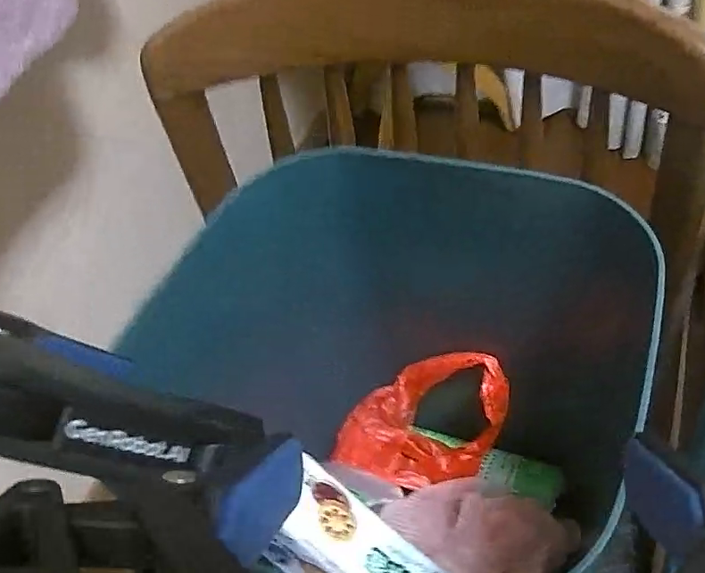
the spot at [599, 202] distance to camera ... 12.0in
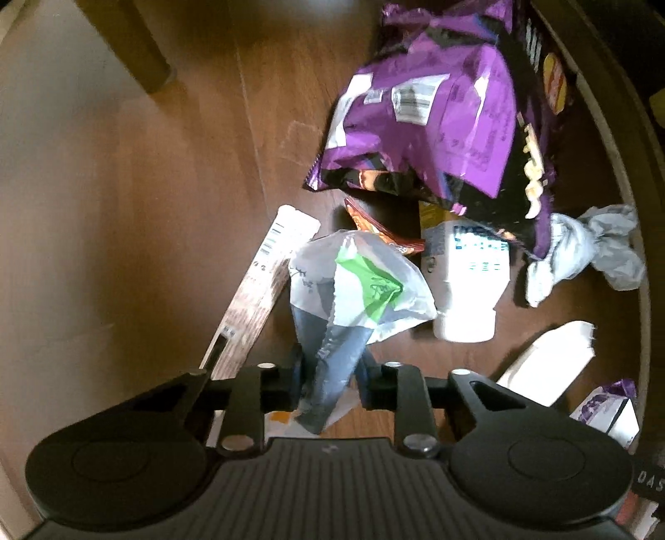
the spot at [210, 272] distance to camera ... 8.1in
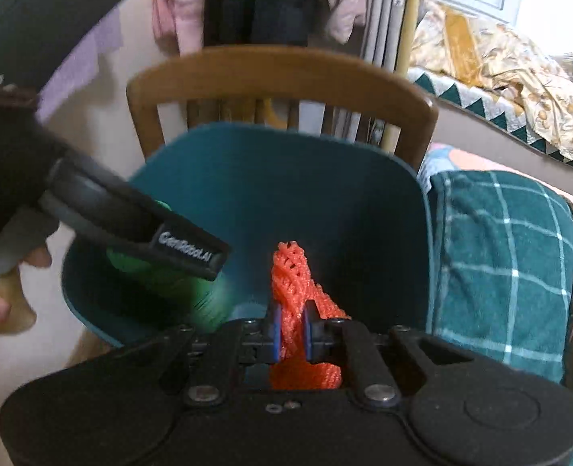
the spot at [343, 203] distance to camera ... 11.5in
